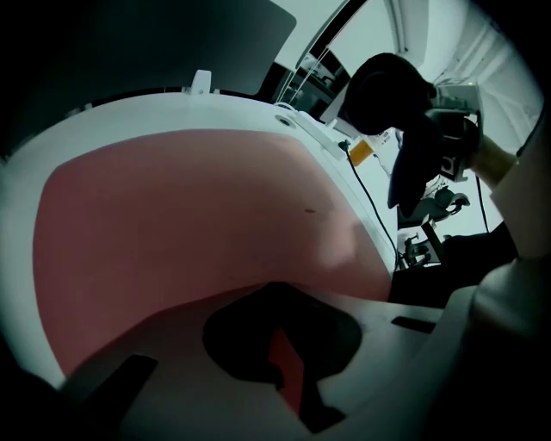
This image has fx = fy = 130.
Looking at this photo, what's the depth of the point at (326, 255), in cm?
That's 15 centimetres.

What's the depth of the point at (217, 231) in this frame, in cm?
It's roughly 11 centimetres from the lens.

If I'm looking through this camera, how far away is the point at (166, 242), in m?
The depth is 0.08 metres.

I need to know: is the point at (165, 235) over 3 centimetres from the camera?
Yes

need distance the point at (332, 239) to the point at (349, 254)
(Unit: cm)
~4 centimetres

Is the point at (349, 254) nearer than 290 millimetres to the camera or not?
Yes

